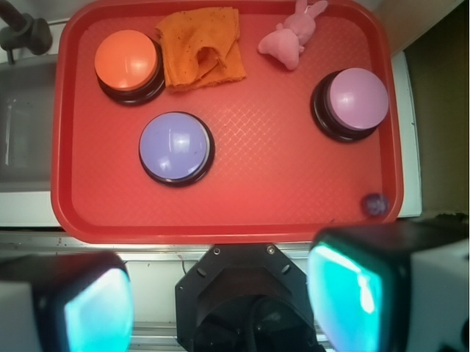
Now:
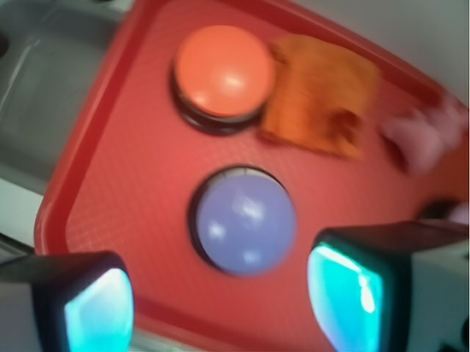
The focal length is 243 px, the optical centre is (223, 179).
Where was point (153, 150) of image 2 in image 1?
[106, 131]
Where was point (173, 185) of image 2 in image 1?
[127, 146]
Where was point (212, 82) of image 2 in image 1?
[120, 70]
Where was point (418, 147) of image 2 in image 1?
[281, 48]
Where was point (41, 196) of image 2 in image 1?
[49, 191]
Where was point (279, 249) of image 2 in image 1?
[199, 152]
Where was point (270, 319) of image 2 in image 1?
[227, 208]
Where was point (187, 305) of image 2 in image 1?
[167, 219]
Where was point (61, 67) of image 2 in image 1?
[32, 106]
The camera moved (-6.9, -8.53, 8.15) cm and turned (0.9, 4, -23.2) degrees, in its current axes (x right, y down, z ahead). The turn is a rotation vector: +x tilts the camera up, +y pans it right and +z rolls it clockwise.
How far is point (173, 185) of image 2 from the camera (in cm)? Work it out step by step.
Same point in image 1: (127, 146)
Lens distortion: small
With the camera's turn undone = (127, 146) rotated by (-0.9, -4, 23.2) degrees = (128, 109)
Disparity in y = 109 - 185 = -76 px
Pixels from centre = 109 - 179 = -70 px
Depth = (focal length * move down - pixels from centre * move ahead) / disparity = (243 * (-8.53) - (-70) * 8.15) / (-76) = (-2072.79 - (-570.5)) / (-76) = -1502.29 / (-76) = 19.8 cm
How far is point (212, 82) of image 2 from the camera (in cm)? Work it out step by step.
Same point in image 1: (120, 70)
Lens distortion: small
With the camera's turn undone = (120, 70) rotated by (-0.9, -4, 23.2) degrees = (153, 36)
Disparity in x = 153 - 212 = -59 px
Pixels from centre = 153 - 223 = -70 px
Depth = (focal length * move right - pixels from centre * move ahead) / disparity = (243 * (-6.9) - (-70) * 8.15) / (-59) = (-1676.7 - (-570.5)) / (-59) = -1106.2 / (-59) = 18.7 cm
